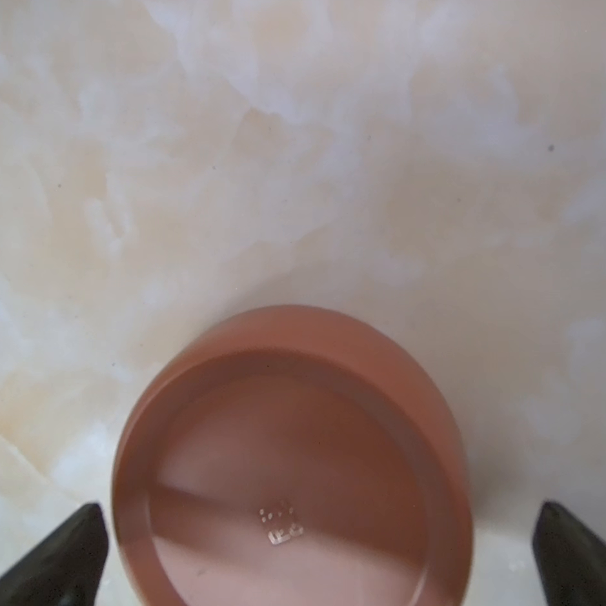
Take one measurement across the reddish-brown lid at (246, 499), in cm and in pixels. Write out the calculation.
Physical span ~ 7.4 cm
Opposite edges: (113, 499), (468, 499)
Apparent span = 468 - 113 = 355 px
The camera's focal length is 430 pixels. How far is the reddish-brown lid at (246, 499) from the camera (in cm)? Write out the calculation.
Depth = focal length * physical span / apparent span = 430 * 7.4 / 355 = 9.0 cm
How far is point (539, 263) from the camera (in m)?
0.095
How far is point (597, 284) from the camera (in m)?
0.093
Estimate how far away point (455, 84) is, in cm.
9.3
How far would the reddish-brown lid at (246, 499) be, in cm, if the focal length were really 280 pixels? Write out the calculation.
Depth = focal length * physical span / apparent span = 280 * 7.4 / 355 = 5.8 cm
